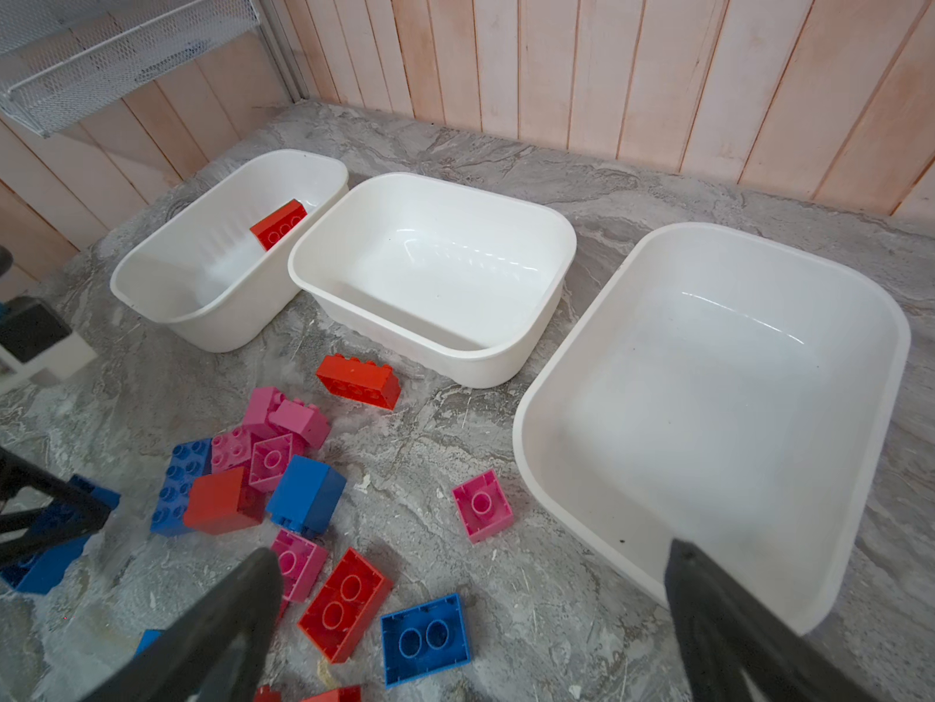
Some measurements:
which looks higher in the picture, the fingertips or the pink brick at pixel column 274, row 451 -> the pink brick at pixel column 274, row 451
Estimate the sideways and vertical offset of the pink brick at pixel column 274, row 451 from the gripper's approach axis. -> 0.15 m to the left and 0.12 m down
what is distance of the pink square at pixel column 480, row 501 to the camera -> 0.26 m
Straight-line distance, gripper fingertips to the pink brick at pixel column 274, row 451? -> 0.26 m
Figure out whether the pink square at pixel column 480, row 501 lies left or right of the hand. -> right
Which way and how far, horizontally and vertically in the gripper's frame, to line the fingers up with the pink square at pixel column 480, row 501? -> 0.01 m to the right and 0.12 m down
